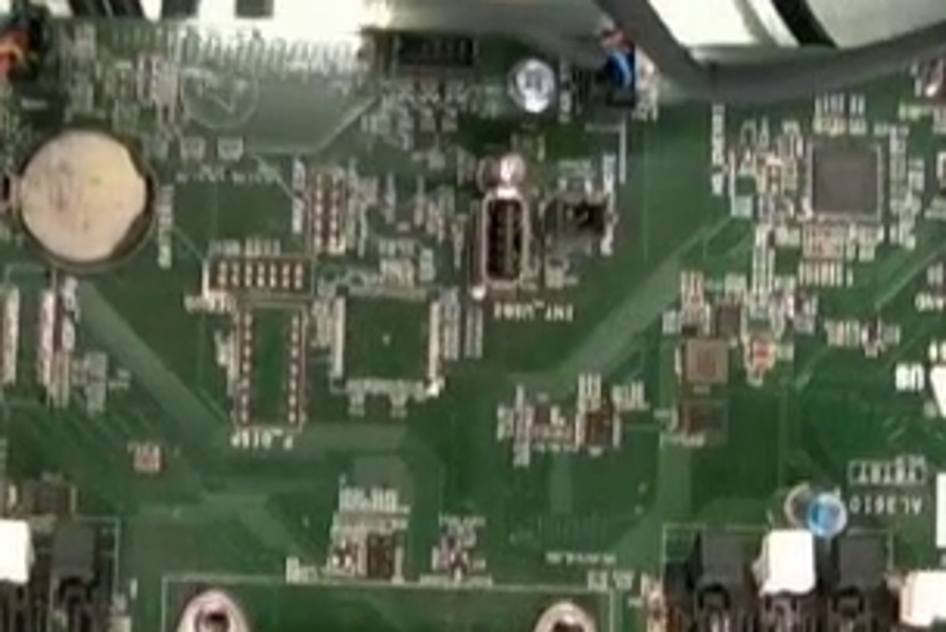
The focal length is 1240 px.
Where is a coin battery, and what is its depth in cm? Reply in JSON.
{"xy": [91, 197], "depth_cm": 19.2}
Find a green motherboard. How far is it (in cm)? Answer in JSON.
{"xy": [368, 372], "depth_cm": 19.8}
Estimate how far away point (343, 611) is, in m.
0.196
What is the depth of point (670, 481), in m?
0.198
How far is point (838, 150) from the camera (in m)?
0.201
